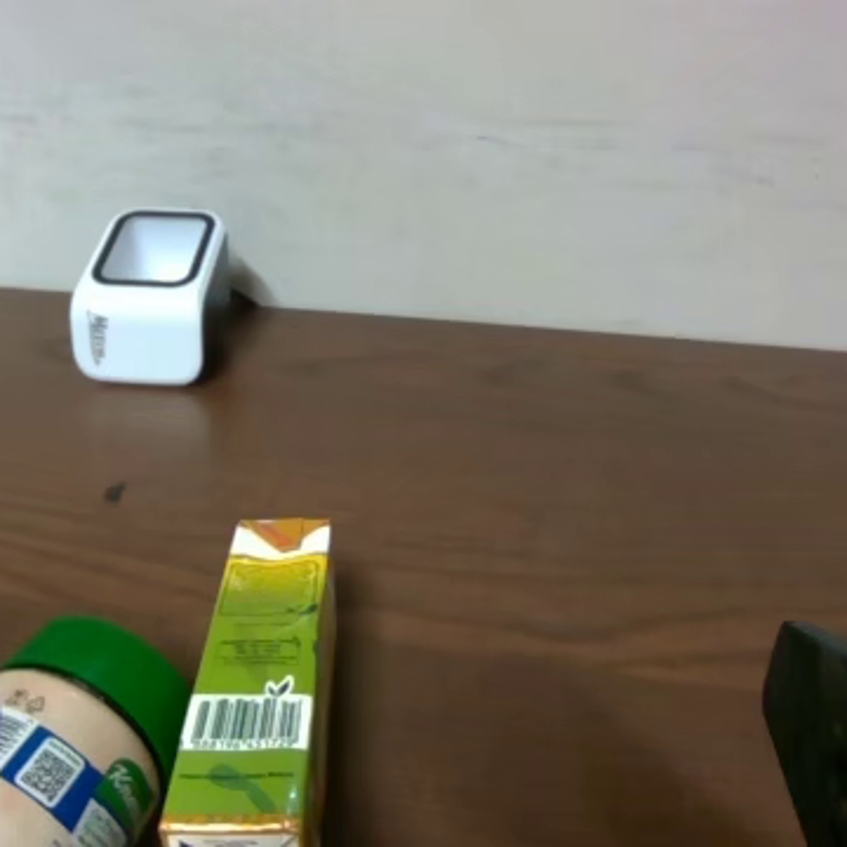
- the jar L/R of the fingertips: Left.
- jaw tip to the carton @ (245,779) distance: 13.1 cm.
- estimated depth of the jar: 22.1 cm.
